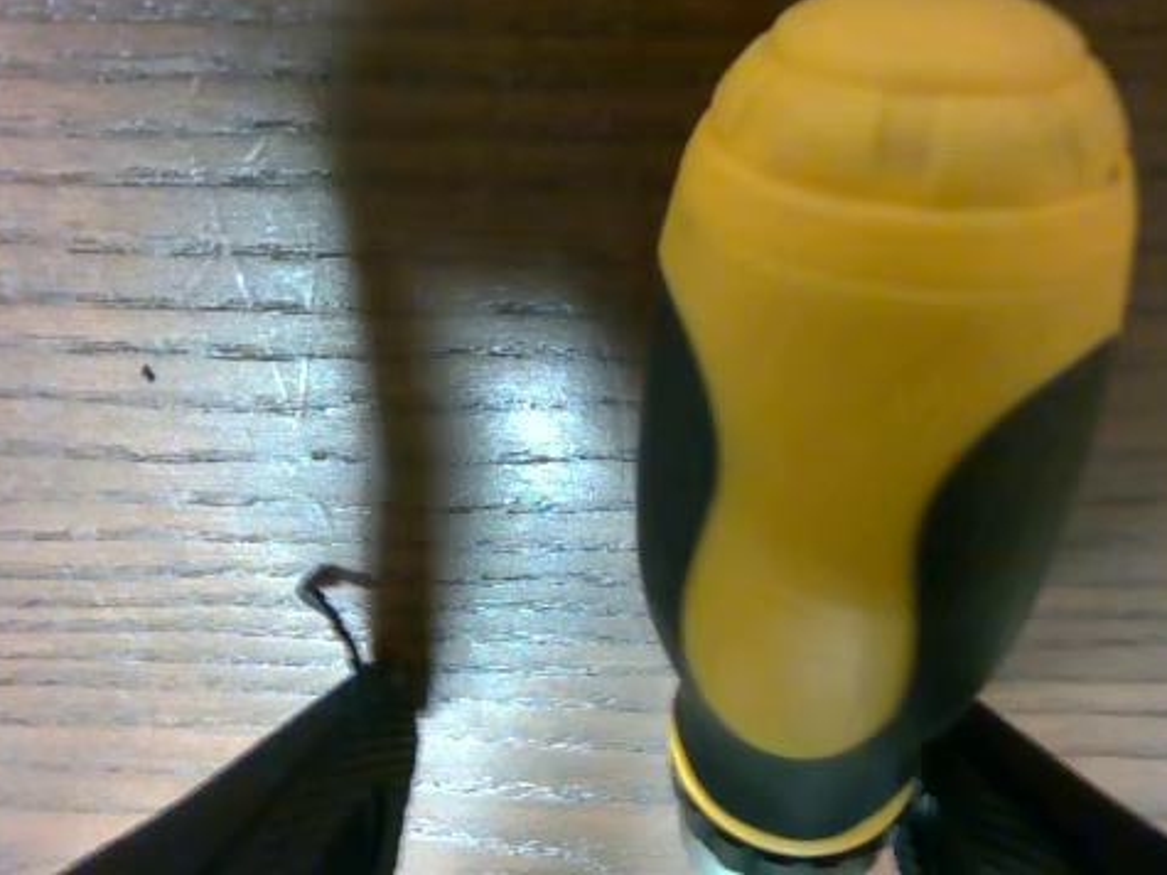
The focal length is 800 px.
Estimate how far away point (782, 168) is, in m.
0.053
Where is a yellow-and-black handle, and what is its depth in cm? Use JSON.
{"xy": [905, 207], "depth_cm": 5.1}
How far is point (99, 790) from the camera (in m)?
0.108
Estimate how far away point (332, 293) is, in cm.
6.8
